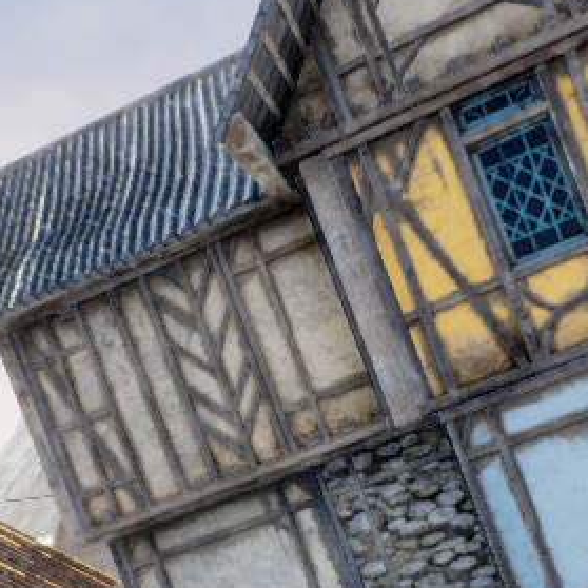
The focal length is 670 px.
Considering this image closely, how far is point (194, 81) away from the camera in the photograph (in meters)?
11.3

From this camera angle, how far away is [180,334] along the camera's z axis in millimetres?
8678

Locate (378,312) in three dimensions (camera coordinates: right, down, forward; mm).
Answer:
(906, 240, 7228)

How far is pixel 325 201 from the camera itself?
297 inches

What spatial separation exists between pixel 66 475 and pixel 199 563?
2.09m

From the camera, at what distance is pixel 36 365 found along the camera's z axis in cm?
906

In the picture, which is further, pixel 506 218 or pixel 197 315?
pixel 197 315

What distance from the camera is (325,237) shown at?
295 inches

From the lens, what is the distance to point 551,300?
6818mm

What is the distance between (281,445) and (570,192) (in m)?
4.25

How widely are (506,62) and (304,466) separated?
201 inches

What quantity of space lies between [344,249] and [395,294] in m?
0.72

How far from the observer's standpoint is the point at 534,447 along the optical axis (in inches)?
257

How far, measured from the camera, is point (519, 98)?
23.7ft

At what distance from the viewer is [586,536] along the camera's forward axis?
6273 millimetres

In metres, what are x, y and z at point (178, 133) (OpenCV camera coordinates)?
(-1.60, -2.14, 10.53)

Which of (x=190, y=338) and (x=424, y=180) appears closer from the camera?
(x=424, y=180)

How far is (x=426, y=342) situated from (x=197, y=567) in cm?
455

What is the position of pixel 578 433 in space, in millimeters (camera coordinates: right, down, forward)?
(2874, 1395, 6461)

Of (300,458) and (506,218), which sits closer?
(506,218)

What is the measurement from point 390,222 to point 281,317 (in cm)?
188

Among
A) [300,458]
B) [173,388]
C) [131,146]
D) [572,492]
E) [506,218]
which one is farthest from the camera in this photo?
[131,146]

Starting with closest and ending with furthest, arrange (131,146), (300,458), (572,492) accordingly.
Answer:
(572,492), (300,458), (131,146)
